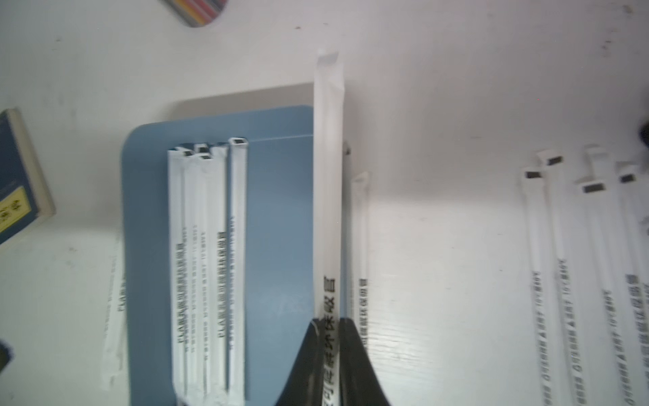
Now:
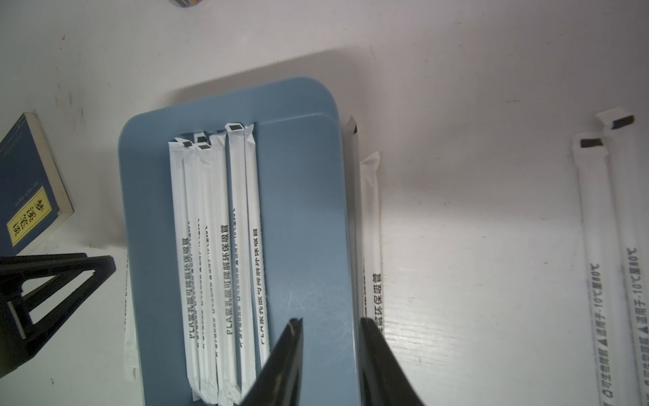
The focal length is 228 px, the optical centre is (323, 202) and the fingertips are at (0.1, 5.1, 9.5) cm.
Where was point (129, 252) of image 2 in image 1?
[125, 257]
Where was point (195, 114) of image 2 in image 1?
[197, 128]
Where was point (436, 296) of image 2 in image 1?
[413, 298]
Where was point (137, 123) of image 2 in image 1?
[140, 133]
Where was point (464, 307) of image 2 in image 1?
[437, 308]
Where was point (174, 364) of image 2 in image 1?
[160, 370]
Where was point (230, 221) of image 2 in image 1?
[228, 228]
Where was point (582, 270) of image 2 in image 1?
[527, 276]
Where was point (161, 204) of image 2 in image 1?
[157, 210]
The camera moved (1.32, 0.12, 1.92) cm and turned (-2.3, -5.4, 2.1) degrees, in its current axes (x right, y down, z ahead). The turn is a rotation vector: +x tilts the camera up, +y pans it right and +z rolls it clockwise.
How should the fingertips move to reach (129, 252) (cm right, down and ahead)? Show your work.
Same point in image 1: (125, 257)
Lens distortion: small
Without the rotation = (125, 257) rotated by (2.3, 5.4, -2.1) degrees = (163, 250)
Shift in x = 163 - 129 = 34 px
Pixels from centre = 163 - 323 = -160 px
Depth = (focal length · move right - pixels from centre · move ahead) / shift = (228 · 1.32 - (-160) · 1.92) / 34 = (300.96 - (-307.2)) / 34 = 608.16 / 34 = 17.9 cm
Right of the camera ≈ -15.3 cm
Down from the camera ≈ 3.7 cm
Offset = (right, down, depth) - fingertips = (-15.3, 3.7, 17.9) - (0.1, 5.1, 9.5) = (-15.4, -1.4, 8.4) cm
Between the fingers? no
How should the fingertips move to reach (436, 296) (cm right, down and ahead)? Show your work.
Same point in image 1: (413, 298)
Lens distortion: small
Without the rotation = (413, 298) rotated by (2.3, 5.4, -2.1) degrees = (441, 287)
Shift in y = 287 - 296 = -9 px, too small to triangulate
Estimated depth ≈ 15.8 cm
Right of the camera ≈ 7.8 cm
Down from the camera ≈ 6.1 cm
Offset = (right, down, depth) - fingertips = (7.8, 6.1, 15.8) - (0.1, 5.1, 9.5) = (7.7, 1.0, 6.3) cm
Between the fingers? no
